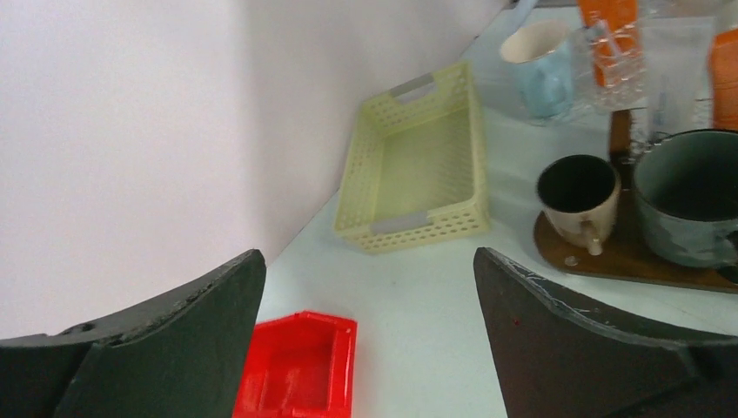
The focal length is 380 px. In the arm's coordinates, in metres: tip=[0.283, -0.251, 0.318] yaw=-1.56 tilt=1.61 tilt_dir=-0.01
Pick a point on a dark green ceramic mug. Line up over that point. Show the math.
Dark green ceramic mug: at (685, 170)
Spot straight below the gripper: below the image
Offset right in the image ≈ 0.192 m
Offset up in the image ≈ 0.160 m
Image right, in the arm's axes = (cos(yaw), sin(yaw)) = (cos(-1.56), sin(-1.56)) = (0.011, -1.000)
Image up, in the arm's axes = (-sin(yaw), cos(yaw)) = (1.000, 0.011)
Move = offset right × image right + offset up × image up = 0.192 × (0.011, -1.000) + 0.160 × (1.000, 0.011) = (0.162, -0.190) m
Goal = tip + move = (0.283, -0.251) + (0.162, -0.190) = (0.445, -0.441) m
Distance to move = √(0.162² + (-0.190)²) = 0.250 m
Lined up before moving (within 0.02 m)? 0.250 ≥ 0.02, so no
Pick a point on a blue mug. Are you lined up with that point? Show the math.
Blue mug: at (549, 74)
Spot straight below the gripper: below the image
Offset right in the image ≈ 0.139 m
Offset up in the image ≈ 0.351 m
Image right, in the arm's axes = (cos(yaw), sin(yaw)) = (cos(-1.56), sin(-1.56)) = (0.011, -1.000)
Image up, in the arm's axes = (-sin(yaw), cos(yaw)) = (1.000, 0.011)
Move = offset right × image right + offset up × image up = 0.139 × (0.011, -1.000) + 0.351 × (1.000, 0.011) = (0.353, -0.135) m
Goal = tip + move = (0.283, -0.251) + (0.353, -0.135) = (0.636, -0.386) m
Distance to move = √(0.353² + (-0.135)²) = 0.378 m
Lined up (within 0.02 m)? 0.378 ≥ 0.02, so no
